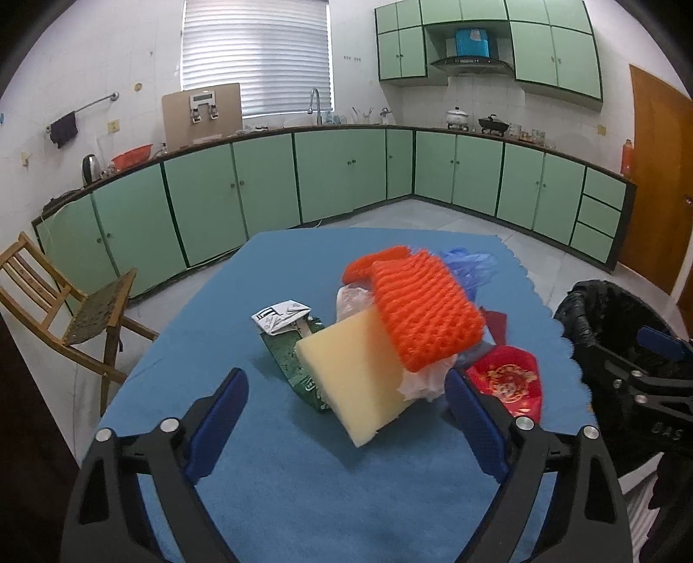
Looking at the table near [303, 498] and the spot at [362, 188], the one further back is the spot at [362, 188].
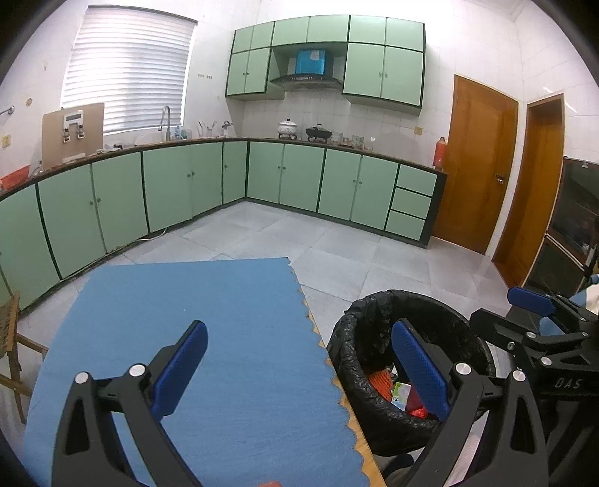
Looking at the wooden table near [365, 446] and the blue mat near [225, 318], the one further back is the blue mat.
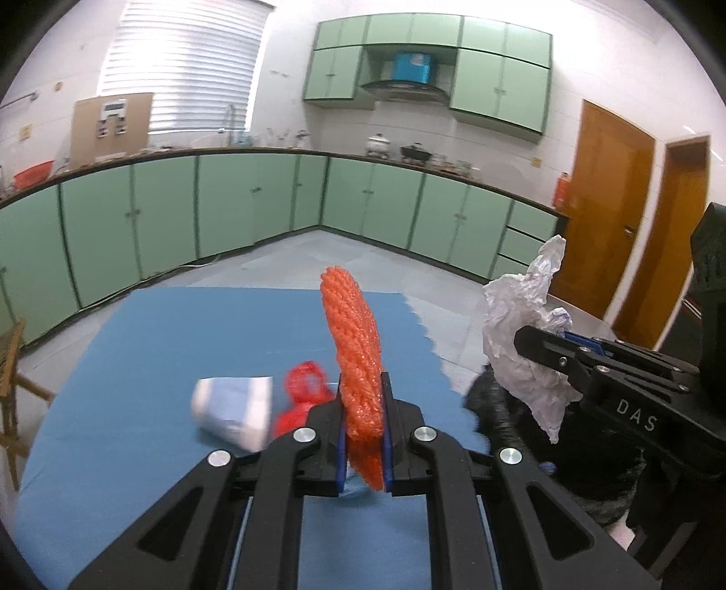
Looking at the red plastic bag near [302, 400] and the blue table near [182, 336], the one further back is the blue table.
